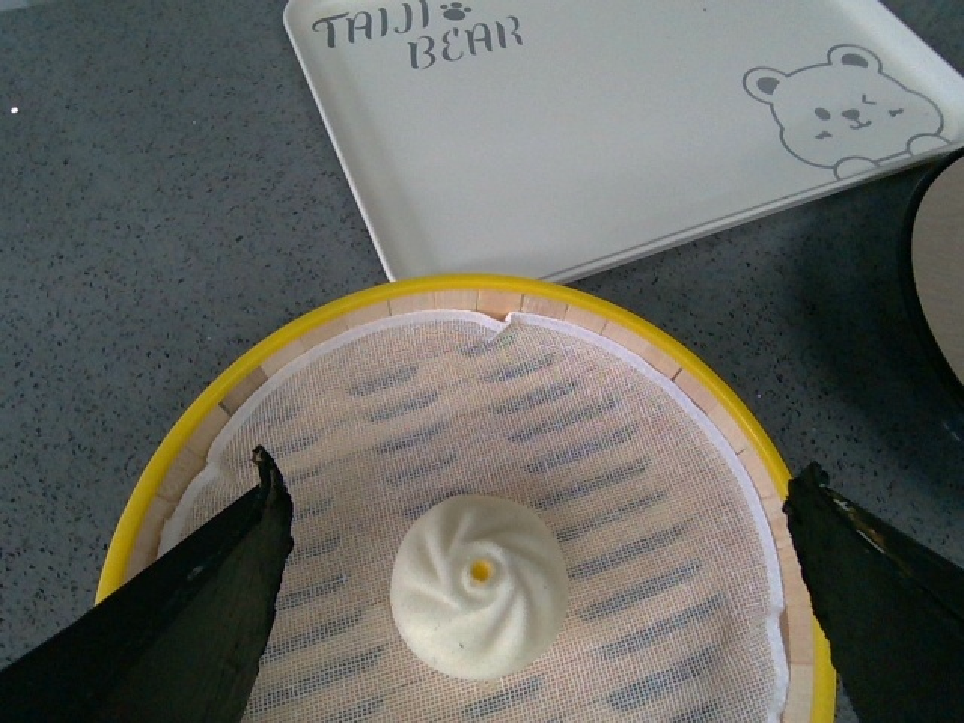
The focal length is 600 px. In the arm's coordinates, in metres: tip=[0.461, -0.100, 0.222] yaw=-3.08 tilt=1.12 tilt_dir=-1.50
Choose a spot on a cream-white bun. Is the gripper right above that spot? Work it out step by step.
Cream-white bun: at (479, 585)
Going straight down, the gripper lands at: (510, 614)
Offset right in the picture ≈ -0.009 m
Offset up in the picture ≈ 0.008 m
Picture right, in the arm's axes = (cos(yaw), sin(yaw)) = (cos(-3.08), sin(-3.08)) = (-0.998, -0.062)
Picture up, in the arm's axes = (-sin(yaw), cos(yaw)) = (0.062, -0.998)
Move = offset right * picture right + offset up * picture up = -0.009 * (-0.998, -0.062) + 0.008 * (0.062, -0.998) = (0.009, -0.007) m
Goal = tip + move = (0.461, -0.100) + (0.009, -0.007) = (0.470, -0.107) m
Distance to move = sqrt(0.009^2 + (-0.007)^2) = 0.011 m
Lined up (within 0.02 m)? 0.011 < 0.02, so yes
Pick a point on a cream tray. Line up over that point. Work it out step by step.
Cream tray: at (603, 122)
Going straight down, the gripper lands at: (510, 614)
Offset right in the picture ≈ 0.062 m
Offset up in the picture ≈ 0.284 m
Picture right, in the arm's axes = (cos(yaw), sin(yaw)) = (cos(-3.08), sin(-3.08)) = (-0.998, -0.062)
Picture up, in the arm's axes = (-sin(yaw), cos(yaw)) = (0.062, -0.998)
Move = offset right * picture right + offset up * picture up = 0.062 * (-0.998, -0.062) + 0.284 * (0.062, -0.998) = (-0.044, -0.287) m
Goal = tip + move = (0.461, -0.100) + (-0.044, -0.287) = (0.417, -0.387) m
Distance to move = sqrt((-0.044)^2 + (-0.287)^2) = 0.290 m
Lined up before moving (within 0.02 m)? 0.290 >= 0.02, so no
